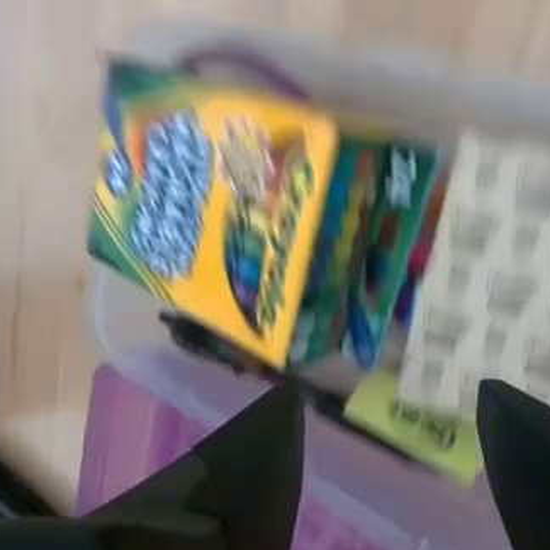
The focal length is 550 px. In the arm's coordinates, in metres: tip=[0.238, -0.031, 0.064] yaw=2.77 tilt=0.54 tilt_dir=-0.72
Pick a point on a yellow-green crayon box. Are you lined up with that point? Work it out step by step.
Yellow-green crayon box: pixel (216, 153)
Going straight down, the gripper lands at: (465, 355)
Error right in the image ≈ -0.074 m
Error up in the image ≈ 0.056 m
Image right, in the arm's axes = (cos(yaw), sin(yaw)) = (cos(2.77), sin(2.77)) = (-0.932, 0.363)
Image up, in the arm's axes = (-sin(yaw), cos(yaw)) = (-0.363, -0.932)
Move = error right * image right + error up * image up = -0.074 * (-0.932, 0.363) + 0.056 * (-0.363, -0.932) = (0.049, -0.079) m
New position = tip + move = (0.238, -0.031) + (0.049, -0.079) = (0.287, -0.110) m
Length of the move = sqrt(0.049^2 + (-0.079)^2) = 0.093 m
Lined up (within 0.02 m)? 0.093 >= 0.02, so no
